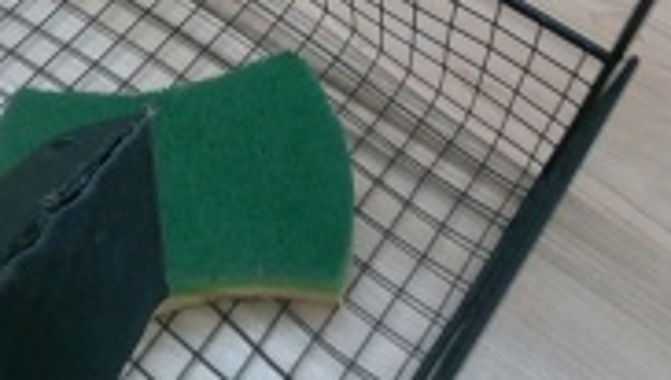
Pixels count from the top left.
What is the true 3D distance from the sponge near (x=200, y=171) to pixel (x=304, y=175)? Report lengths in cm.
approx. 2.9cm
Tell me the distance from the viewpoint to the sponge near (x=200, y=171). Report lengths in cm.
approx. 23.3cm
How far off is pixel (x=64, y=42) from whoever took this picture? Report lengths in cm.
approx. 28.2cm
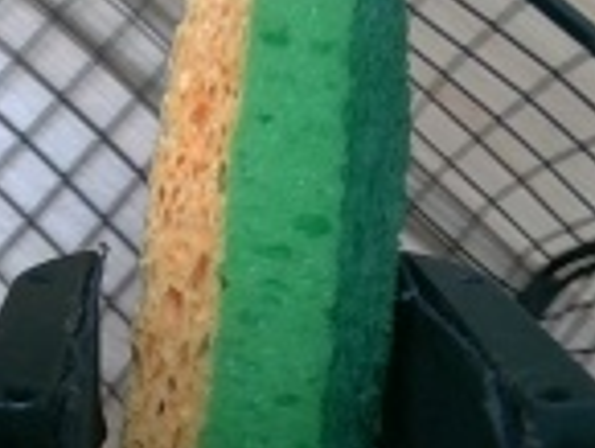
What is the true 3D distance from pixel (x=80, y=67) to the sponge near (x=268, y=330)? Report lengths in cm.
approx. 13.6cm
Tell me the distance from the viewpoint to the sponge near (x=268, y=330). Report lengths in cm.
approx. 8.0cm
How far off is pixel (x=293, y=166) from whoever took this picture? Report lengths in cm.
approx. 8.2cm
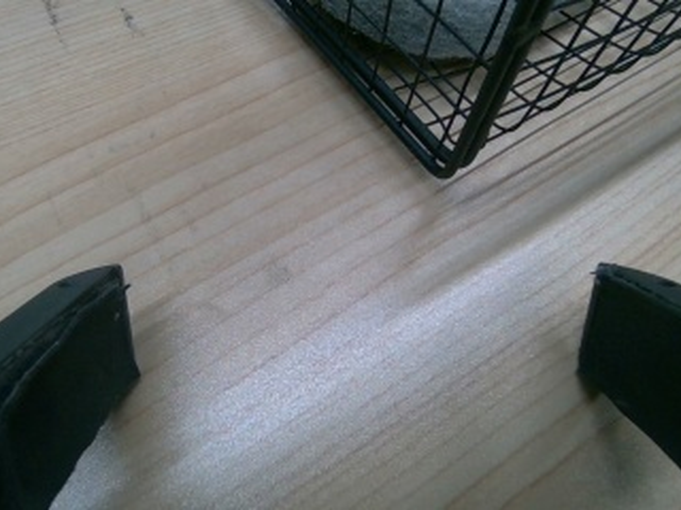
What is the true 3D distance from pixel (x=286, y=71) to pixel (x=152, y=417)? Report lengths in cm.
approx. 10.2cm
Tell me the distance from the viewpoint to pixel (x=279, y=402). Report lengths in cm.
approx. 9.5cm
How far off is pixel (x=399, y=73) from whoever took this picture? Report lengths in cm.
approx. 13.3cm
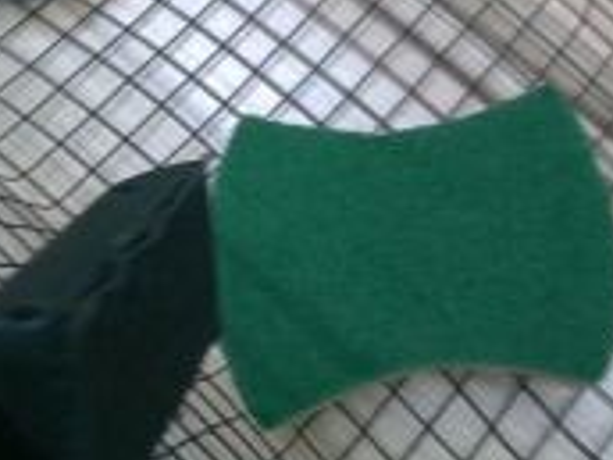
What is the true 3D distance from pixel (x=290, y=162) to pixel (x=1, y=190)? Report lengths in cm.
approx. 9.0cm
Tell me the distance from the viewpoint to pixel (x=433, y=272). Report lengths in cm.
approx. 18.6cm
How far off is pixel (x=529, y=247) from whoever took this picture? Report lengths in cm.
approx. 18.4cm
